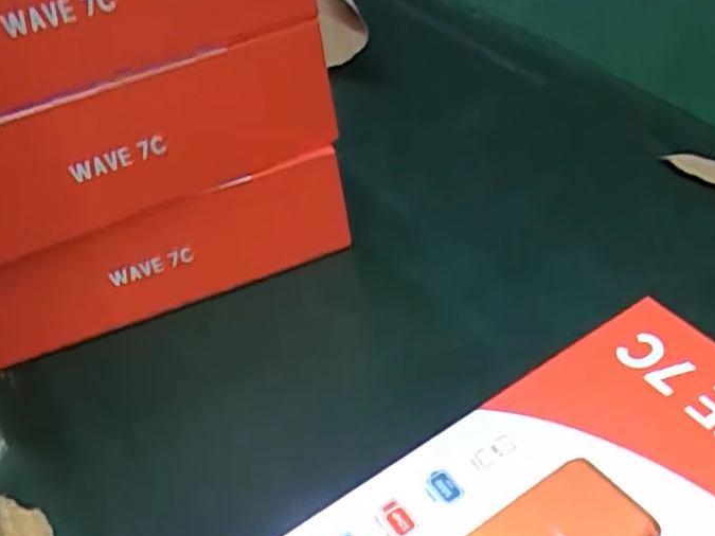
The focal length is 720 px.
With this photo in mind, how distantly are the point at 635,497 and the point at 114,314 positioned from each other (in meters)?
0.238

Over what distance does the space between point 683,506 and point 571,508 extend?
0.089 ft

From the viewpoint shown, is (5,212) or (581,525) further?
(5,212)

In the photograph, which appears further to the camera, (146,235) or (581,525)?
(146,235)

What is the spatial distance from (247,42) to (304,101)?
0.371 feet

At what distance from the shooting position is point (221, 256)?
331 millimetres

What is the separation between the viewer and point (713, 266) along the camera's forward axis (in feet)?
1.039

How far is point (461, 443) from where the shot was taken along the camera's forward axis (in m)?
0.200

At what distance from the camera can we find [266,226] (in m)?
0.322

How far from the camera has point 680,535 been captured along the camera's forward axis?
0.173 m

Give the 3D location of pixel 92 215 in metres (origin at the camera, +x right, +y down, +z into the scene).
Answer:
(-0.123, -0.024, 0.341)

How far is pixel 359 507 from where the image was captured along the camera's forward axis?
0.189m

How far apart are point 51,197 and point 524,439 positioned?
240mm

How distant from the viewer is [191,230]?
0.313 m

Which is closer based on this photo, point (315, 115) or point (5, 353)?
point (5, 353)

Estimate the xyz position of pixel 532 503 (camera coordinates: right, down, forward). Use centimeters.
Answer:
(4.5, 6.1, 18.5)

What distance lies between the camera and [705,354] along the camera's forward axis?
213 millimetres

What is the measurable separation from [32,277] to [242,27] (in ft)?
0.438

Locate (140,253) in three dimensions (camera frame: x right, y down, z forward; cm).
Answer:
(-9.3, -0.6, 31.4)

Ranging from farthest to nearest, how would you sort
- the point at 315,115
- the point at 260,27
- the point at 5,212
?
the point at 315,115, the point at 5,212, the point at 260,27

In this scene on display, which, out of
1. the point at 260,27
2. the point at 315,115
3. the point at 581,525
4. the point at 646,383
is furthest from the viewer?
the point at 315,115

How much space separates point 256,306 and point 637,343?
0.171m

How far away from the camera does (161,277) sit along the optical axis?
12.87 inches
